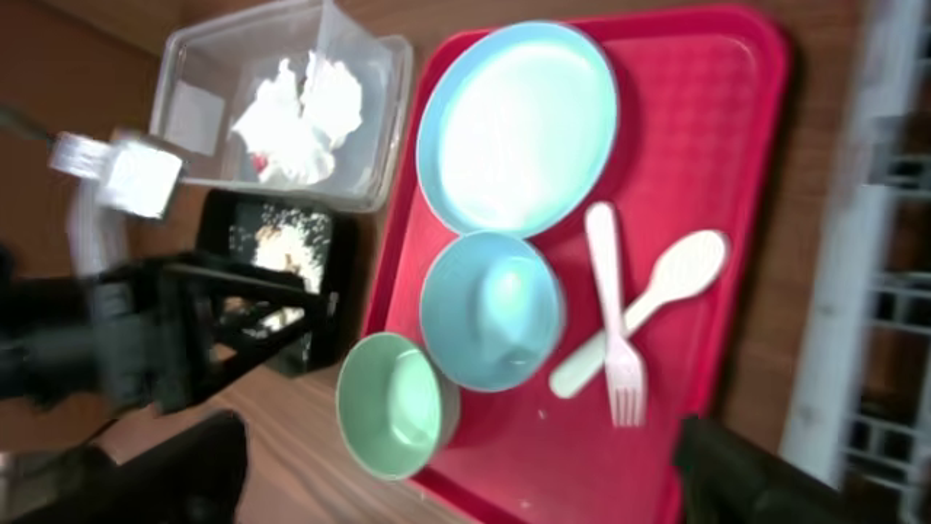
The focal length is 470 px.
Question: After a 80 cm push forward along its pointing axis, is the end effector still shy of the plate at [518, 124]? (yes/no)
Answer: no

Question: The gripper needs to line up with the plate at [518, 124]; what side-to-side move does that take (cm)?
Answer: right 4.7 cm

Question: Where is the plate at [518, 124] vertically relative to where my hand is pointing, in the wrist camera image (cm)?
Answer: up 0.9 cm

